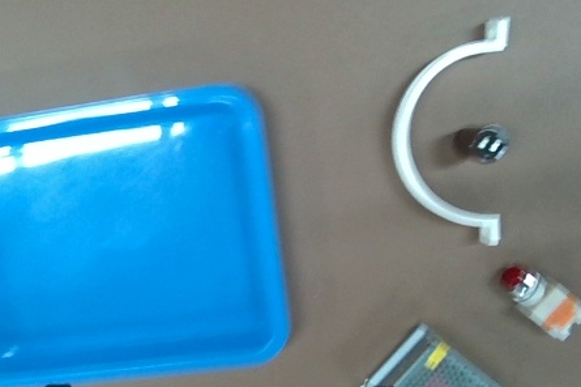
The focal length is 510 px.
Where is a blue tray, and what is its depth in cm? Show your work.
Position in the image: (102, 237)
Edge pixels: (79, 107), (118, 378)
Apparent span = √((118 - 79)² + (378 - 107)²) = 274 px
Real span ≈ 26.6 cm
Depth = focal length × real span / apparent span = 510 × 26.6 / 274 = 49.5 cm
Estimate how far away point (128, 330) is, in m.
0.523
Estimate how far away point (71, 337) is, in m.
0.529
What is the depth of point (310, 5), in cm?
45.2
